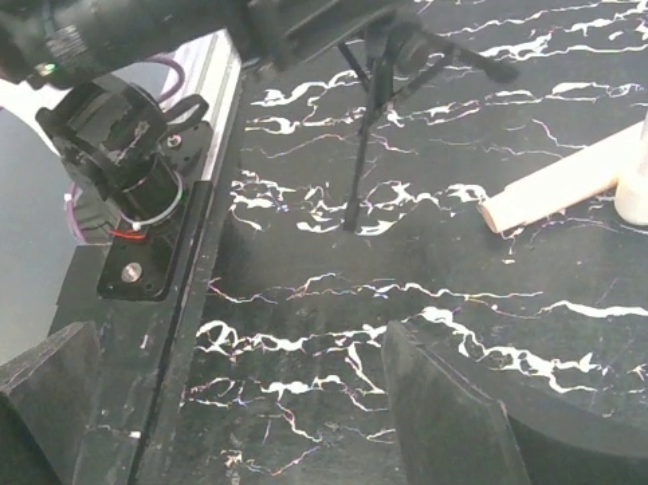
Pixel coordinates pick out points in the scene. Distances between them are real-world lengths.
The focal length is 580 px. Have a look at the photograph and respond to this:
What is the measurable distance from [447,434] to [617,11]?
532mm

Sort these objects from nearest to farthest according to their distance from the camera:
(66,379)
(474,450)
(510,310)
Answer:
1. (474,450)
2. (66,379)
3. (510,310)

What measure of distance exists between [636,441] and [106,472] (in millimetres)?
423

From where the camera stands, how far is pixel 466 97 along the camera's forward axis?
521 millimetres

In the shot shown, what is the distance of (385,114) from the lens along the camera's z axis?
0.532 m

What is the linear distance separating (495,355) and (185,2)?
0.288 metres

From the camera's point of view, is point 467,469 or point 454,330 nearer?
point 467,469

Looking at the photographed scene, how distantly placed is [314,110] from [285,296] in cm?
19.6

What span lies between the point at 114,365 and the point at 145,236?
0.396 ft

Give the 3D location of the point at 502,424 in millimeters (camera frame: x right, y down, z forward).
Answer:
(25, 26, 85)

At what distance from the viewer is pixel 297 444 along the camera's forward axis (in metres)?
0.395

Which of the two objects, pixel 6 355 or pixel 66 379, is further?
pixel 6 355

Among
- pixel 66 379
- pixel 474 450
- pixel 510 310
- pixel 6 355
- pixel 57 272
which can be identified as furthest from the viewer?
pixel 57 272

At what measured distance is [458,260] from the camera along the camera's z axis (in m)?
0.440

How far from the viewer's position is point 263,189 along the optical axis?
52.2 centimetres

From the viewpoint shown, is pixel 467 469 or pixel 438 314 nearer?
pixel 467 469

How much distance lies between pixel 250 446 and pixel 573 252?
261mm

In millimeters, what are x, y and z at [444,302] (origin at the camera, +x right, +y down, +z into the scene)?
(84, 43, 426)

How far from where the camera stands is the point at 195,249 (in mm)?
504

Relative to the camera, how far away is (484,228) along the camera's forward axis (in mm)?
450

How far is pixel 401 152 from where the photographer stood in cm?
50.7

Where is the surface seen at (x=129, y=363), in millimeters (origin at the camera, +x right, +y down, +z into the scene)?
(-160, 100, 460)

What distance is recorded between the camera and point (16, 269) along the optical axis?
54.4 cm
